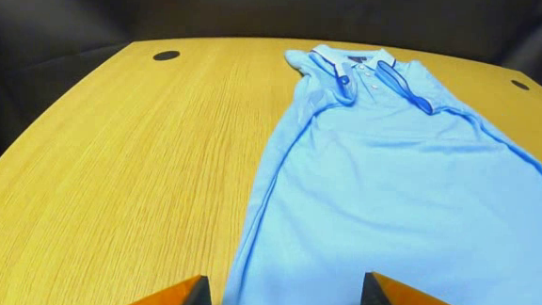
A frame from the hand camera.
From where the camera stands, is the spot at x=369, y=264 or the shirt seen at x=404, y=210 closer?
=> Pretty sure it's the spot at x=369, y=264.
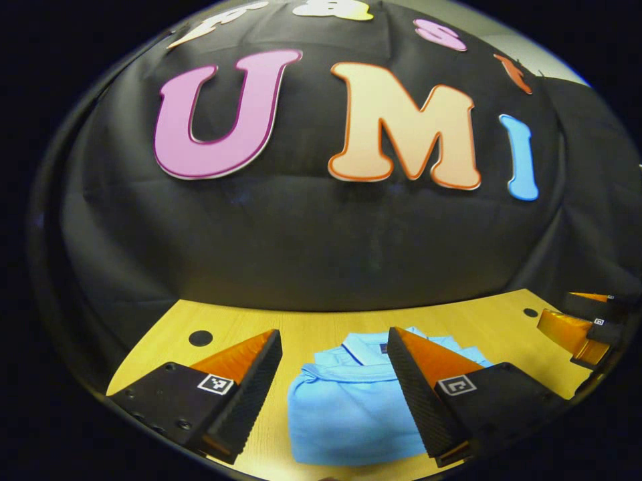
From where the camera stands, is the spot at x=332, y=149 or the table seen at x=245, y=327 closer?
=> Pretty sure it's the spot at x=332, y=149.
